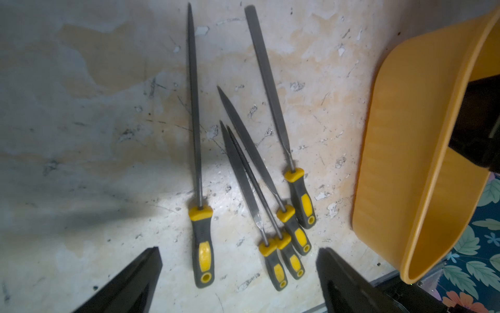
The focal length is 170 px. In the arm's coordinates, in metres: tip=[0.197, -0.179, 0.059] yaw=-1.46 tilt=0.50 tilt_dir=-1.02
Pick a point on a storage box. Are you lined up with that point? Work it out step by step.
Storage box: pixel (400, 141)
Where the gripper would land: (215, 209)
Error right in the picture ≈ 0.166 m
Error up in the picture ≈ 0.044 m
Picture right, in the arm's axes = (cos(yaw), sin(yaw)) = (cos(-1.46), sin(-1.46)) = (0.111, -0.994)
Picture up, in the arm's axes = (-sin(yaw), cos(yaw)) = (0.994, 0.111)
Move = error right * picture right + error up * picture up = 0.166 * (0.111, -0.994) + 0.044 * (0.994, 0.111) = (0.062, -0.160) m
New position = tip + move = (0.197, -0.179) + (0.062, -0.160) = (0.259, -0.339) m
Length of the move = sqrt(0.062^2 + (-0.160)^2) = 0.172 m
Lined up (within 0.02 m)? 0.172 >= 0.02, so no
